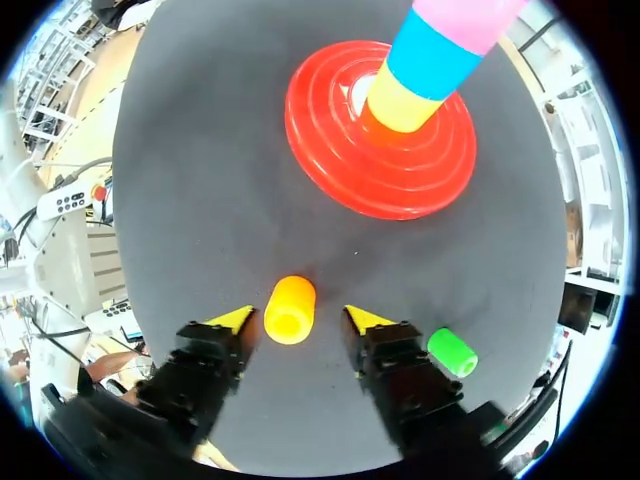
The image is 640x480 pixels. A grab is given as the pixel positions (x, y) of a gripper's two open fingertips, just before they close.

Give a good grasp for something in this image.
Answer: [[256, 293], [327, 312]]

